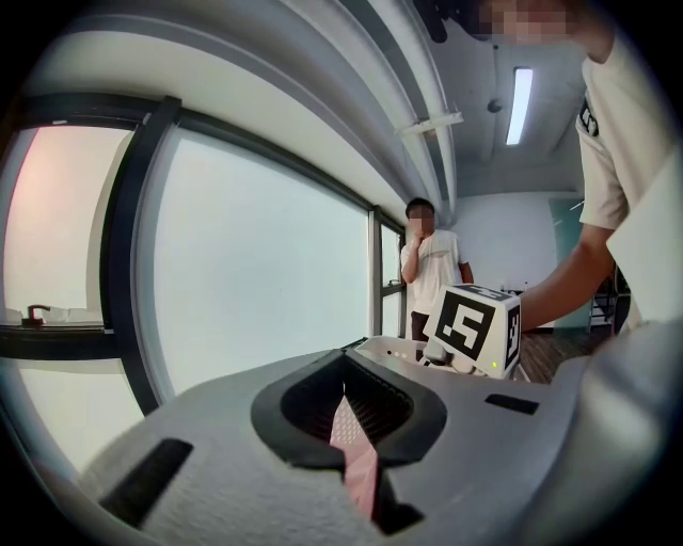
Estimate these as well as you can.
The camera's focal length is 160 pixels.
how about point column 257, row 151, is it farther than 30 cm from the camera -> Yes
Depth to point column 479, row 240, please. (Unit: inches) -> 92.3 in
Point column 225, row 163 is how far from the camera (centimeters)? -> 54.8 cm
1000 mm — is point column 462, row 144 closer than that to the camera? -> No
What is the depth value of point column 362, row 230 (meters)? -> 1.471 m
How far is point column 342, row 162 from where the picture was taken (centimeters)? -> 85.4 cm
